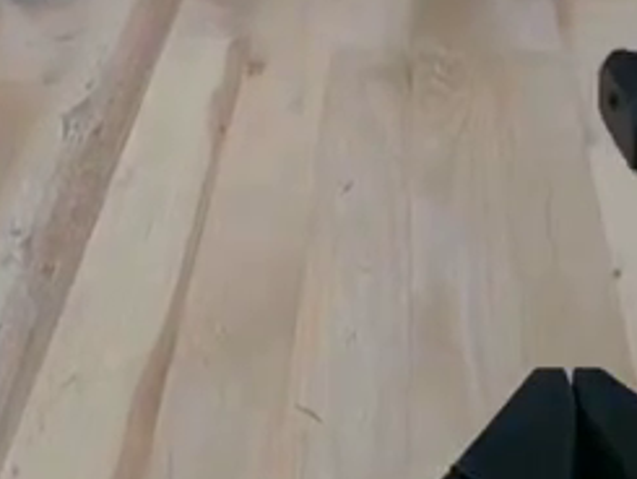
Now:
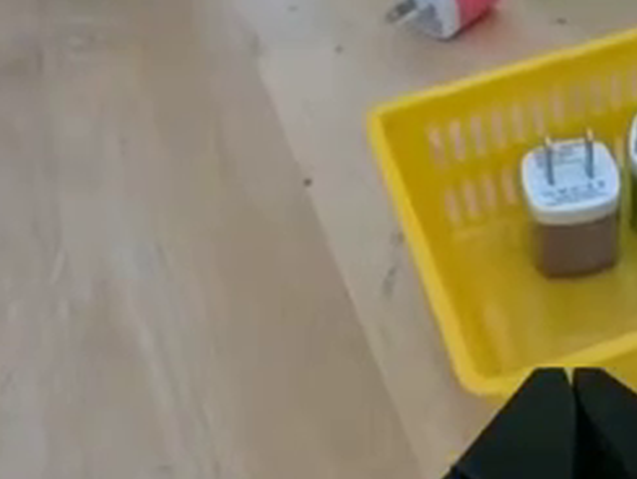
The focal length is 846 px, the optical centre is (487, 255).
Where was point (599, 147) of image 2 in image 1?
out of view
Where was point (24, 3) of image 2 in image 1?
[401, 20]
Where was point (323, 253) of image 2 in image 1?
[620, 338]
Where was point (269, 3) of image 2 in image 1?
hidden
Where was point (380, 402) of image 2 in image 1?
out of view
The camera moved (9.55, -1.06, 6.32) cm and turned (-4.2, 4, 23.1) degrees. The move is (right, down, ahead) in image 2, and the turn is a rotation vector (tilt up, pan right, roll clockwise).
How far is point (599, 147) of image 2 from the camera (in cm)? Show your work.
Same point in image 1: out of view, so can't triangulate
Depth by eye ≈ 27.1 cm
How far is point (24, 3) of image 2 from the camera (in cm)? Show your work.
Same point in image 1: (401, 20)
Lens distortion: small
With the camera's turn undone = (401, 20) rotated by (4.2, -4, -23.1) degrees = (238, 17)
Disparity in x = 238 − 24 = 214 px
Pixels from centre = 238 − 487 = -249 px
Depth = (focal length × move right − pixels from centre × move ahead) / disparity = (846 × 9.55 − (-249) × 6.32) / 214 = (8079.3 − (-1573.68)) / 214 = 9652.98 / 214 = 45.1 cm
